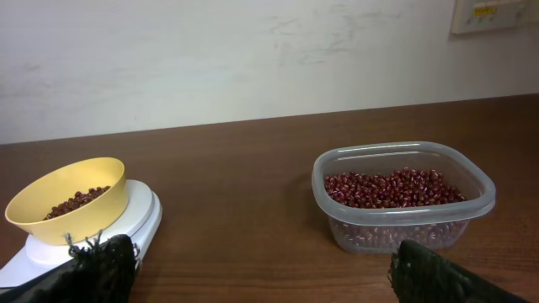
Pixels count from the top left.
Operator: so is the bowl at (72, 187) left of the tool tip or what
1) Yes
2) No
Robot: 1
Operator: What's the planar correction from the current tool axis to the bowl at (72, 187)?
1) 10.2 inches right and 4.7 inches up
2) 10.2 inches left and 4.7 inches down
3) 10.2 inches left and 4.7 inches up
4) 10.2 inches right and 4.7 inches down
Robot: 2
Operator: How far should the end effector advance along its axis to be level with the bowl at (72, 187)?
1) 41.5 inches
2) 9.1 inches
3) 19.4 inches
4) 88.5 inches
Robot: 2
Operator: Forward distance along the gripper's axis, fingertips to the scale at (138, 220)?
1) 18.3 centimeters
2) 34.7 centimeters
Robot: 1
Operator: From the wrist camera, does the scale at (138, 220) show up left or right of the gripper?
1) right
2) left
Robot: 2
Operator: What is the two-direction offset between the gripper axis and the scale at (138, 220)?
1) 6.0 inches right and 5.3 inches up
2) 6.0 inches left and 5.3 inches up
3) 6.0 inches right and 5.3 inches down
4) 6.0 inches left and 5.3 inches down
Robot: 4
